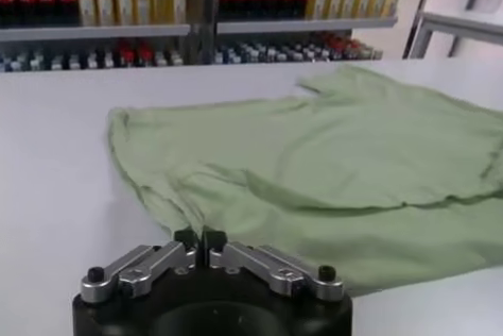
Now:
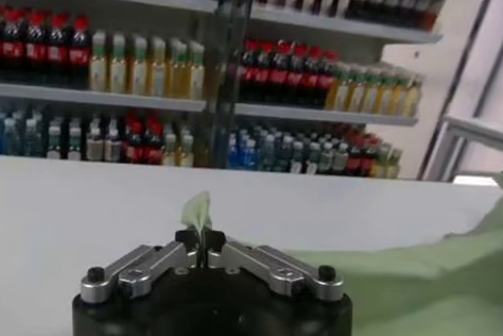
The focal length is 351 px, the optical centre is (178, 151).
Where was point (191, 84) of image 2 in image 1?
[175, 9]
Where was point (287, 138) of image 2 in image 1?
[271, 52]
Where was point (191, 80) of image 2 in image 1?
[174, 5]
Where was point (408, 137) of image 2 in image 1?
[388, 38]
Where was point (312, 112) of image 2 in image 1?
[293, 23]
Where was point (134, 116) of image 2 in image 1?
[127, 48]
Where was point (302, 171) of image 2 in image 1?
hidden
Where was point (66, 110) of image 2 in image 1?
[64, 48]
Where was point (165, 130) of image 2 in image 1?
[156, 56]
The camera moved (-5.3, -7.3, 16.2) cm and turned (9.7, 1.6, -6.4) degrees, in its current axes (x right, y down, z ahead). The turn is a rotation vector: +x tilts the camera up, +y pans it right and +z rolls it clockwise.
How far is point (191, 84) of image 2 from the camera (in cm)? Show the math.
Same point in image 1: (175, 9)
Lens distortion: small
Corrected for the turn = (175, 9) rotated by (-9.7, -1.6, 6.4) degrees = (177, 74)
Parallax in x = 177 − 191 = -14 px
Pixels from centre = 177 − 178 = -1 px
Depth = (focal length × move right − pixels from centre × move ahead) / parallax = (351 × (-5.3) − (-1) × 16.2) / (-14) = (-1860.3 − (-16.2)) / (-14) = -1844.1 / (-14) = 131.7 cm
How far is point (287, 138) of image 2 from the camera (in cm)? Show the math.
Same point in image 1: (271, 52)
Lens distortion: small
Corrected for the turn = (271, 52) rotated by (-9.7, -1.6, 6.4) degrees = (265, 124)
Parallax in x = 265 − 287 = -22 px
Pixels from centre = 265 − 178 = 87 px
Depth = (focal length × move right − pixels from centre × move ahead) / parallax = (351 × (-5.3) − 87 × 16.2) / (-22) = (-1860.3 − 1409.4) / (-22) = -3269.7 / (-22) = 148.6 cm
